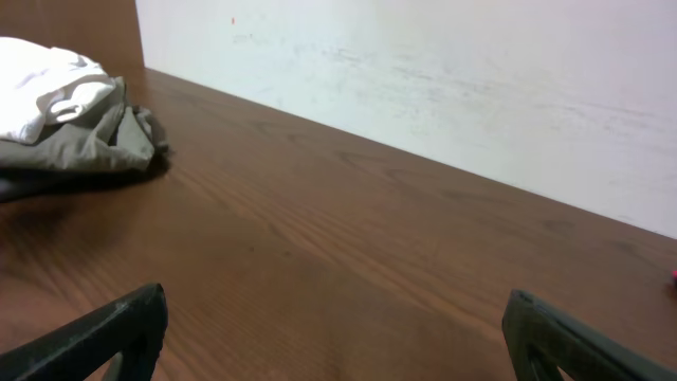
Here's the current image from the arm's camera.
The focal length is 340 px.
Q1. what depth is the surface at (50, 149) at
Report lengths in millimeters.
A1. 379mm

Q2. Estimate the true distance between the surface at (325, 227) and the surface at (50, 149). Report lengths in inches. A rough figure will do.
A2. 13in

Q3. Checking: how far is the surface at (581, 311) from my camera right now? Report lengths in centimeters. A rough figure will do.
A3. 34cm

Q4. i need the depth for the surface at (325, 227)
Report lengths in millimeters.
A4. 415mm

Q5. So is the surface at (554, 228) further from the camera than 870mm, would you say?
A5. no

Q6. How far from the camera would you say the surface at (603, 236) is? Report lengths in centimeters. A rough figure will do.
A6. 46cm

